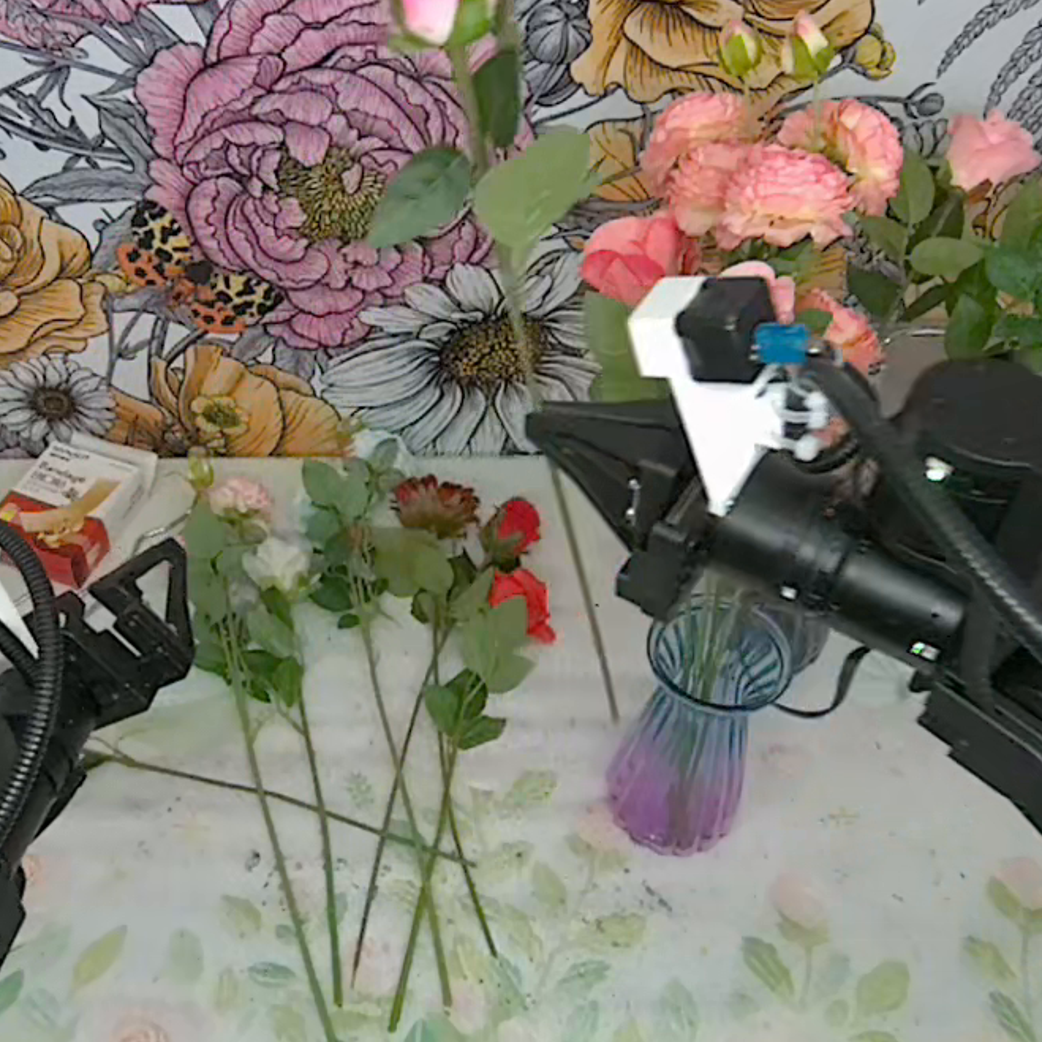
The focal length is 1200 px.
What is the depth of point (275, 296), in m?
1.125
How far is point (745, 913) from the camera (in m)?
0.932
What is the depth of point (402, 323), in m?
1.150
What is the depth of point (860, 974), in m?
0.896
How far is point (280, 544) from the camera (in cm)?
109.5
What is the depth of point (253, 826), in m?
0.974
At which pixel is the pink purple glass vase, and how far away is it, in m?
(677, 773), 0.870 m
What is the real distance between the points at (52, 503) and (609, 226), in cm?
62.3
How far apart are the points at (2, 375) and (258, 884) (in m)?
0.582
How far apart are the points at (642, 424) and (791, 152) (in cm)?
27.2
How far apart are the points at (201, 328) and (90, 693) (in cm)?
58.8
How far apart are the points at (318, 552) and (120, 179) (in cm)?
36.9
